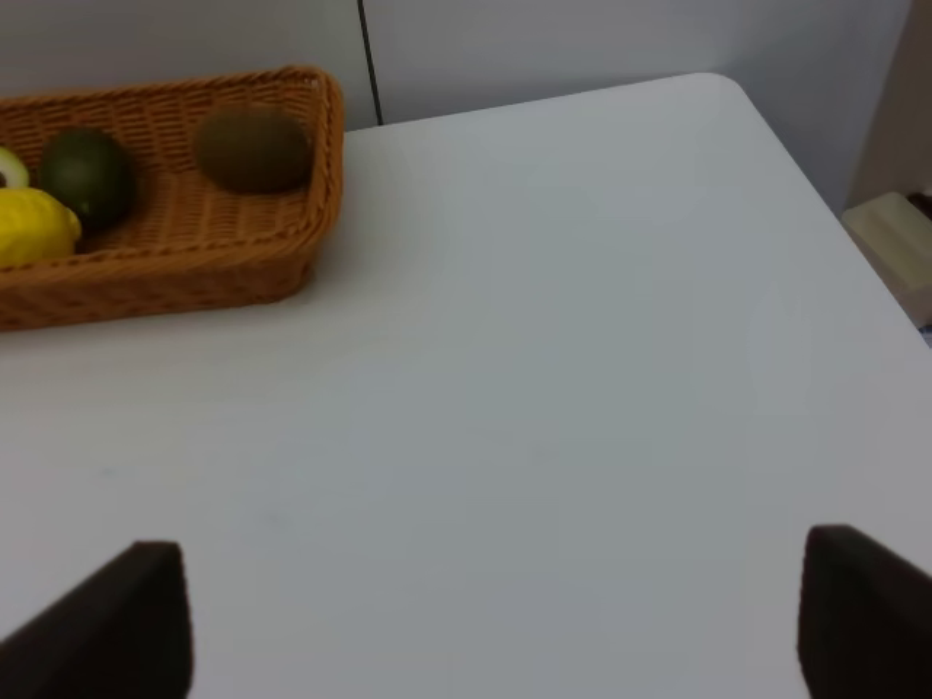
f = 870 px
Q: Would the gripper still be short of the orange-tan basket seen at (160, 277) after advancing 33 in in the direction it points? (Y/N)
A: N
Q: Work out how far left or right the orange-tan basket seen at (160, 277) is from the claw. Give it in inches.
A: 6.9 in to the left, approximately.
